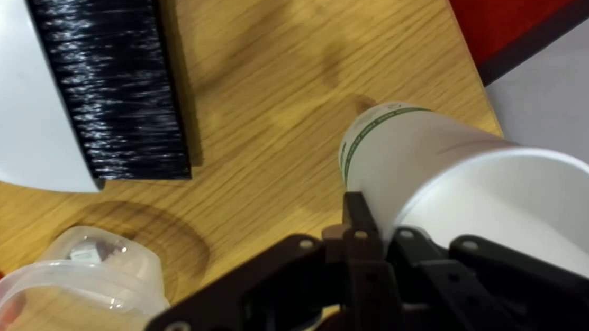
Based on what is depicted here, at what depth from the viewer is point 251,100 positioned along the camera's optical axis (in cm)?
27.8

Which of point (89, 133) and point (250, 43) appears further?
point (250, 43)

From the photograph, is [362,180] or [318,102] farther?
[318,102]

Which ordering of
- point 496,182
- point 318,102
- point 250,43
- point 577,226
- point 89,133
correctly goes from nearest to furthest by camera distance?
point 577,226
point 496,182
point 89,133
point 250,43
point 318,102

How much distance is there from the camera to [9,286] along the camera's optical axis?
0.243m

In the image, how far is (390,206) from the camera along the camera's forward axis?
13.6 centimetres

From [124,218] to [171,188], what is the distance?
0.046 m

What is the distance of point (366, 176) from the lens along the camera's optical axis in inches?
6.57

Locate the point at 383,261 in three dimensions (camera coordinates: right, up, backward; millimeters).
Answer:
(24, -26, -104)

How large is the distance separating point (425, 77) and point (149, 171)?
21.0cm

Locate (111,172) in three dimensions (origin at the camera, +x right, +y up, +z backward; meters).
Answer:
(-0.121, -0.005, -0.256)

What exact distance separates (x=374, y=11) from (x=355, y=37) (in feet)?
0.066

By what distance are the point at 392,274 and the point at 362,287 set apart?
0.41 inches

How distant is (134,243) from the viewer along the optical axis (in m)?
0.308

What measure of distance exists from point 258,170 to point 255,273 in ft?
0.669

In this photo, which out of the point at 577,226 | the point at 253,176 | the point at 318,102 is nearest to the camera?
the point at 577,226

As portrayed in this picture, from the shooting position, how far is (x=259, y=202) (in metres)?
0.321

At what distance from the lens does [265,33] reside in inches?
10.14

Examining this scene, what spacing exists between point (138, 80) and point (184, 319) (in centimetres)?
17.7

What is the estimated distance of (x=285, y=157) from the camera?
0.306 meters

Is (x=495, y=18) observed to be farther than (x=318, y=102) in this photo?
Yes

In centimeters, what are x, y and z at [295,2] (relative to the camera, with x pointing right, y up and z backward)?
(0.0, 10.4, -25.1)

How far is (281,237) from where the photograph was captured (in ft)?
1.121
